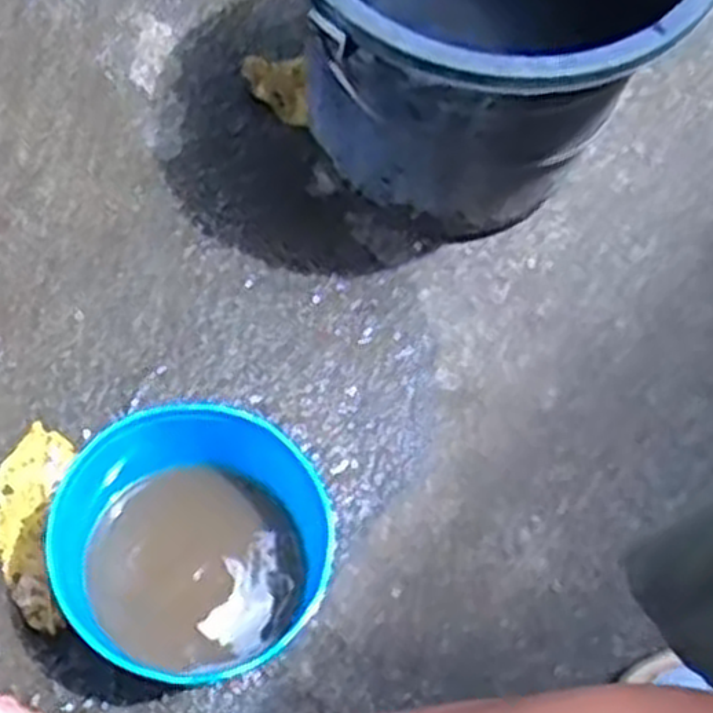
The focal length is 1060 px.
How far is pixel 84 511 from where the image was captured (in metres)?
0.60

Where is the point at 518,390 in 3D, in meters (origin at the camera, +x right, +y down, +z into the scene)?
(0.112, 0.026, 0.783)

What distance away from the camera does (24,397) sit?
0.74 metres

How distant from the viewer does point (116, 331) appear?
0.77m

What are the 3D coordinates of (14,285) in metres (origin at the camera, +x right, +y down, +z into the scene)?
(-0.255, -0.054, 0.779)

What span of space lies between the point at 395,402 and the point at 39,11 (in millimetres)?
452

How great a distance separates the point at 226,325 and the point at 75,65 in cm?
27.2

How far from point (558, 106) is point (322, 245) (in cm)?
20.7

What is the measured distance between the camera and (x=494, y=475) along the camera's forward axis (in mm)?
755

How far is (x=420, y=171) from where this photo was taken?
744 millimetres

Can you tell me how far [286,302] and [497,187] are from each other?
0.540ft

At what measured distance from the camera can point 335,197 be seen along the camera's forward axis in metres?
0.84

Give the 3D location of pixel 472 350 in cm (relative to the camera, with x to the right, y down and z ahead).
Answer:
(8.1, -0.2, 78.7)

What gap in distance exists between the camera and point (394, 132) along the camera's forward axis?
0.71 meters

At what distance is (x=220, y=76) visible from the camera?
34.89 inches

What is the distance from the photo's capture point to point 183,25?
2.978 feet
